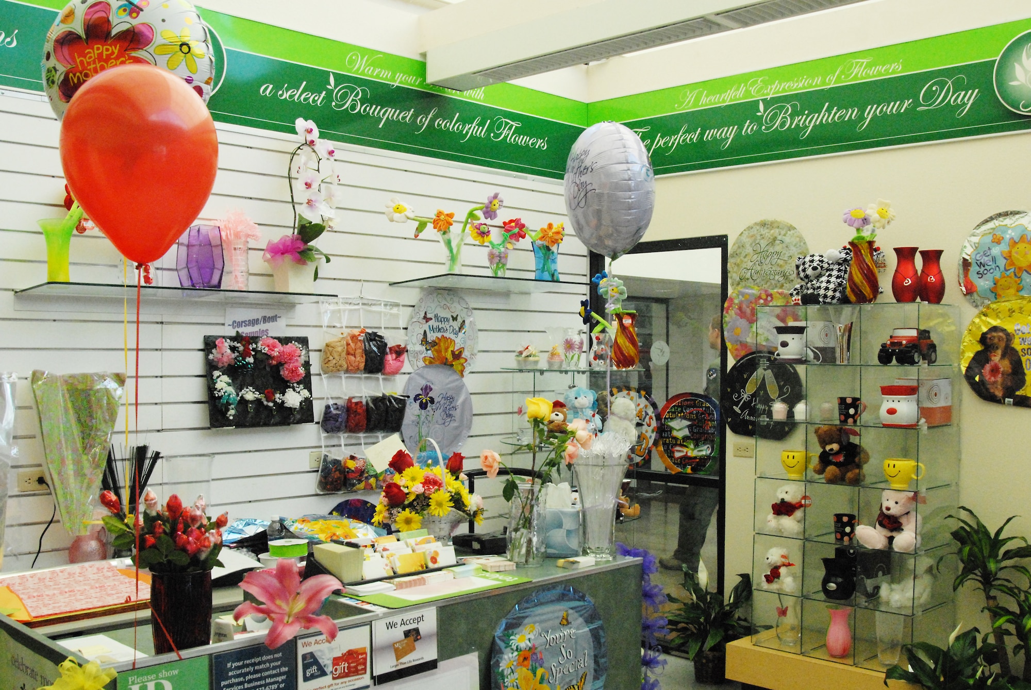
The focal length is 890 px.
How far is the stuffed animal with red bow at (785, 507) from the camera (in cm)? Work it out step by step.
Edges: (787, 483), (787, 536)
True span ≈ 26.6 cm
Apparent span = 536 - 483 = 53 px
Depth = focal length · true span / apparent span = 890 · 26.6 / 53 = 446.7 cm
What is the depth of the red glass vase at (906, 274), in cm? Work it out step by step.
Edges: (905, 246), (905, 302)
True span ≈ 26.1 cm
Apparent span = 302 - 246 = 56 px
Depth = focal length · true span / apparent span = 890 · 26.1 / 56 = 414.8 cm
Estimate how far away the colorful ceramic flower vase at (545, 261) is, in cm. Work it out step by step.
Edges: (544, 243), (547, 280)
True span ≈ 21.5 cm
Apparent span = √((547 - 544)² + (280 - 243)²) = 37 px
Depth = focal length · true span / apparent span = 890 · 21.5 / 37 = 517.2 cm
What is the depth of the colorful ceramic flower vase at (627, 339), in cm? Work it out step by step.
Edges: (625, 310), (625, 369)
True span ≈ 34.3 cm
Apparent span = 369 - 310 = 59 px
Depth = focal length · true span / apparent span = 890 · 34.3 / 59 = 517.4 cm
